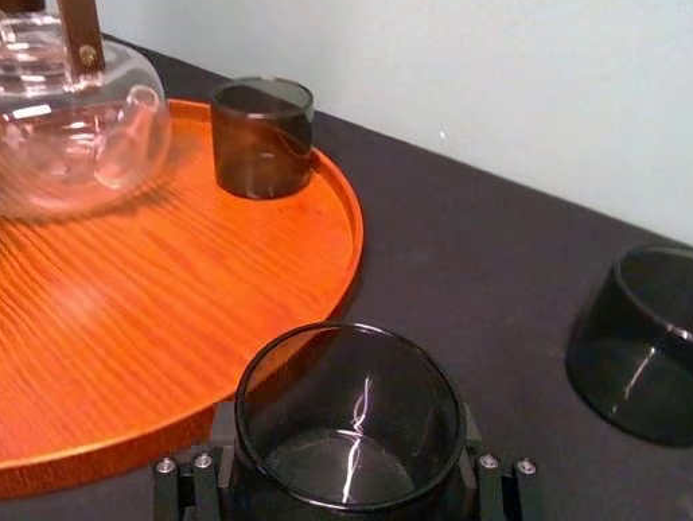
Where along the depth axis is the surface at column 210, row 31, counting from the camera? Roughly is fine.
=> roughly 0.55 m
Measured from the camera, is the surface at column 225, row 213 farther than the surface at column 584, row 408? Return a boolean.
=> true
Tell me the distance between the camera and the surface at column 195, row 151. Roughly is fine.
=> roughly 0.40 m
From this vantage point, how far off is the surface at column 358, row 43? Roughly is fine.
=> roughly 0.46 m
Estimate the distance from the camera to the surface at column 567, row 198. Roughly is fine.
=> roughly 0.41 m
